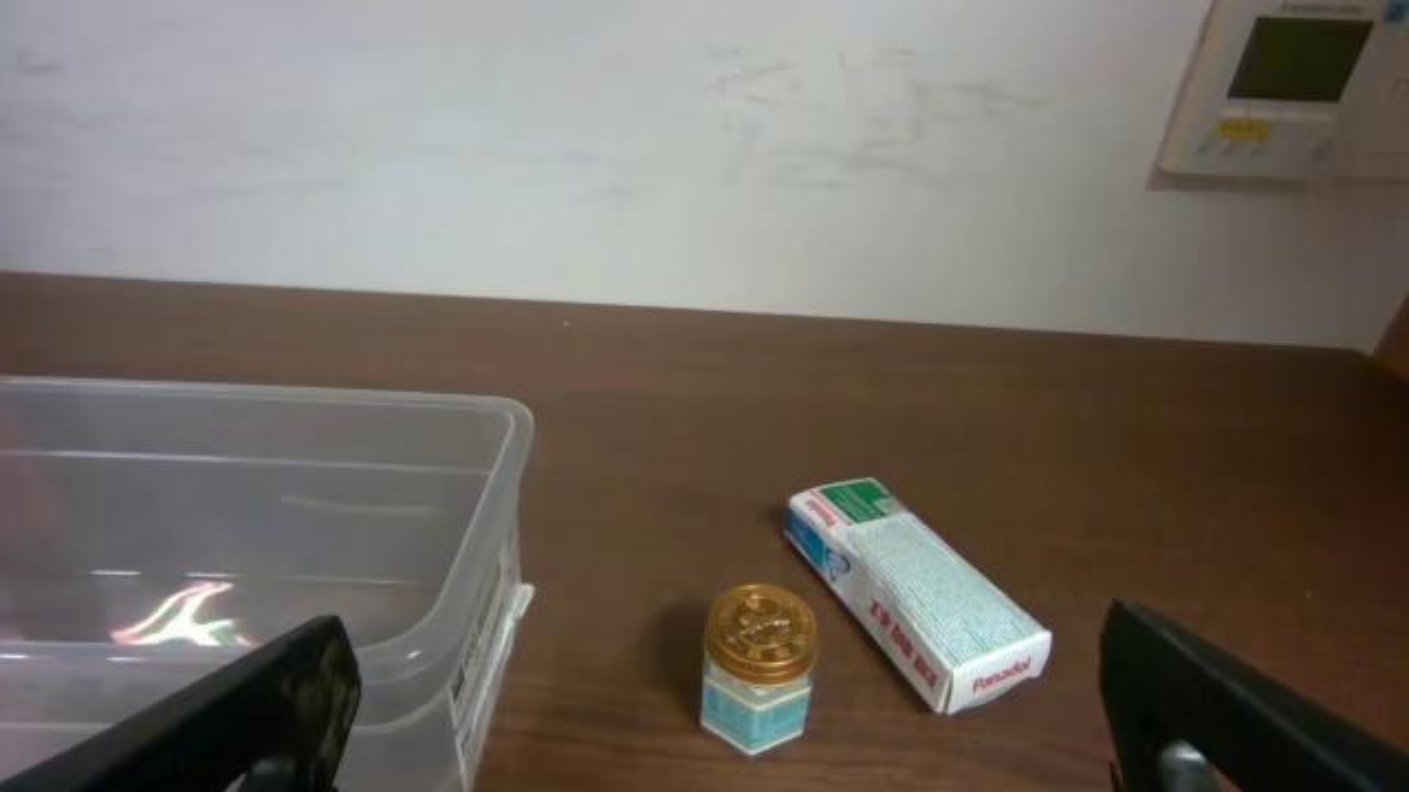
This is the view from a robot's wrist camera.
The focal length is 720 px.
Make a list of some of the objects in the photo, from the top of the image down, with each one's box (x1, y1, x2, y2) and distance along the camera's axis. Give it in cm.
- white wall control panel: [1160, 0, 1409, 178]; 50.8 cm
- clear plastic bin: [0, 378, 533, 792]; 31.6 cm
- small jar: [700, 583, 817, 755]; 24.7 cm

